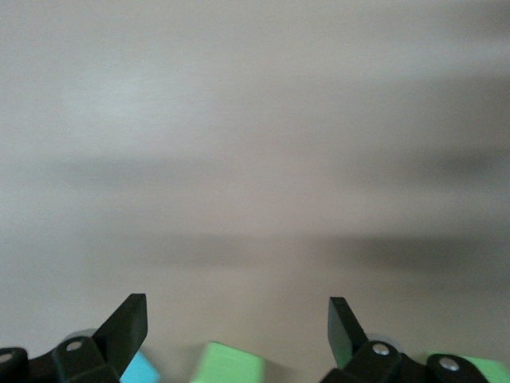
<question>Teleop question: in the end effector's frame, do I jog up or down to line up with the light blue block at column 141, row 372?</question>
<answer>down</answer>
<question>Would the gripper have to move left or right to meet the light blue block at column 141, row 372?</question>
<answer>left</answer>
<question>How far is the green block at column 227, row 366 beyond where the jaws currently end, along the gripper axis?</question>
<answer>135 mm</answer>
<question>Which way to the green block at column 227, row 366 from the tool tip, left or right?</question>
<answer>left</answer>
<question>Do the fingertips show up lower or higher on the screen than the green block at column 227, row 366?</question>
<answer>higher</answer>
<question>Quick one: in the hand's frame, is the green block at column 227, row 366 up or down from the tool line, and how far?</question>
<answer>down 123 mm</answer>
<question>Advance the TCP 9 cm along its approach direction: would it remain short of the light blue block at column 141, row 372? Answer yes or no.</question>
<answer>yes</answer>
